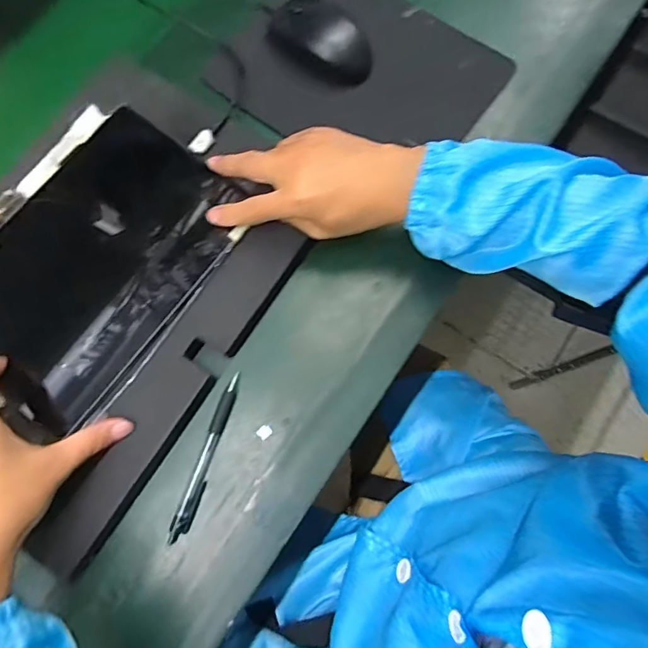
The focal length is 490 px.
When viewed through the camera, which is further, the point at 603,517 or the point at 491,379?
the point at 491,379

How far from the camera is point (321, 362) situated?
1.404 ft

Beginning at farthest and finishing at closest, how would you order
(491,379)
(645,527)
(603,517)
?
(491,379)
(603,517)
(645,527)

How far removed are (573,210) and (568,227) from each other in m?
0.013

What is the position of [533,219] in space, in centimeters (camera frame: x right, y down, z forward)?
(15.2, -7.6, 35.5)

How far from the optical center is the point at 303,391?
16.61 inches

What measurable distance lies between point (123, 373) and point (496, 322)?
0.835 metres

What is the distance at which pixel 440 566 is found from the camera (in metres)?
0.397

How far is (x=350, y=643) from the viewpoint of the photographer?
1.422 feet

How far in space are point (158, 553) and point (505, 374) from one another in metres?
0.875

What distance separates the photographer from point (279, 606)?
541mm

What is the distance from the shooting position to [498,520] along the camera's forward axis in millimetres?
409

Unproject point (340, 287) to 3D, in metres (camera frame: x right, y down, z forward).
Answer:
(0.015, -0.033, 0.441)

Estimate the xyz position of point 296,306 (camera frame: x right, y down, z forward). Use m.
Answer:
(-0.025, -0.016, 0.441)

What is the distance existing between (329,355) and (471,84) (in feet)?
1.072

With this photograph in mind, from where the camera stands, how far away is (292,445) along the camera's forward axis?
1.339ft

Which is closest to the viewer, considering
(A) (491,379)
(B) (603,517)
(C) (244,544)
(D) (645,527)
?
(D) (645,527)

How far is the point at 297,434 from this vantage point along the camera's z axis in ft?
1.346

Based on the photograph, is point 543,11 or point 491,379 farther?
point 491,379

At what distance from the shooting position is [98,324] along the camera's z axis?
2.836ft

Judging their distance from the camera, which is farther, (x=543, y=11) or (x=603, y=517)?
(x=543, y=11)

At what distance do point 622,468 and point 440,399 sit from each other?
29.8 cm

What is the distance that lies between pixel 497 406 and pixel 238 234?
409 millimetres
